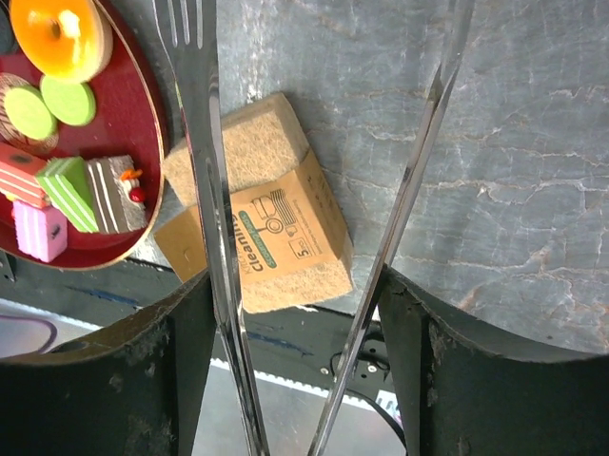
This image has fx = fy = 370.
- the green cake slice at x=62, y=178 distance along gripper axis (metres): 0.147
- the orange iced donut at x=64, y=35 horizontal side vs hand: left
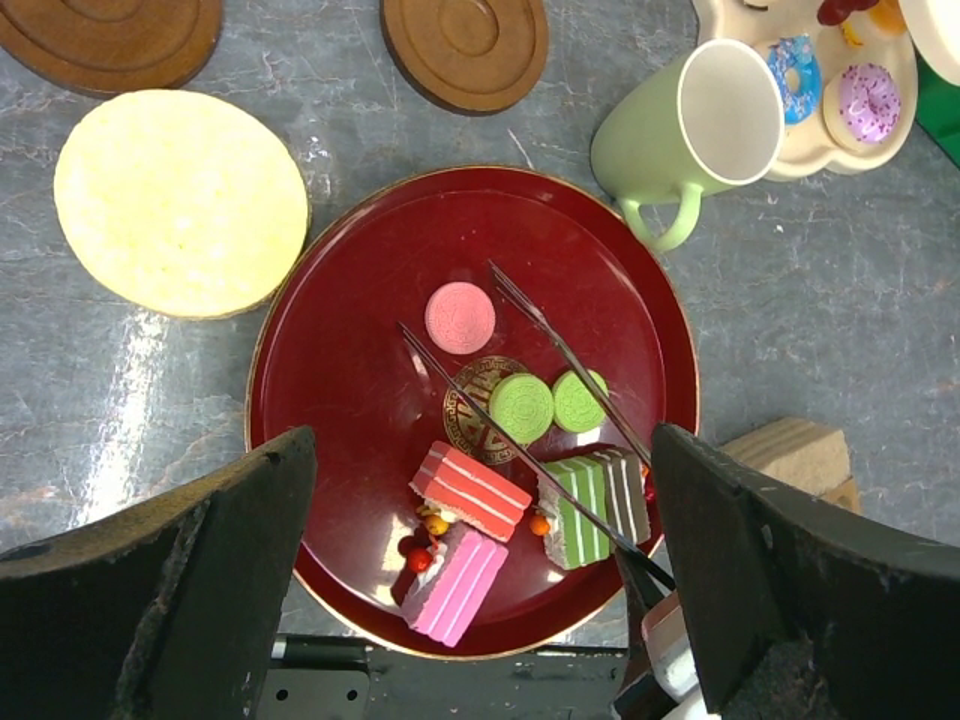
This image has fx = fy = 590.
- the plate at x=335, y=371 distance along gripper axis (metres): 0.135
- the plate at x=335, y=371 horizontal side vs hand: left
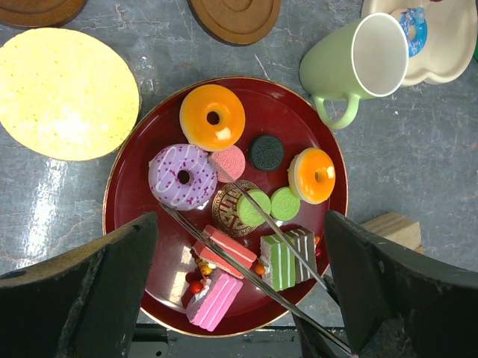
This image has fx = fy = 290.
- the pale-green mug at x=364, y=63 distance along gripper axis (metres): 0.244
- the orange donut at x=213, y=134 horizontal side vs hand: left
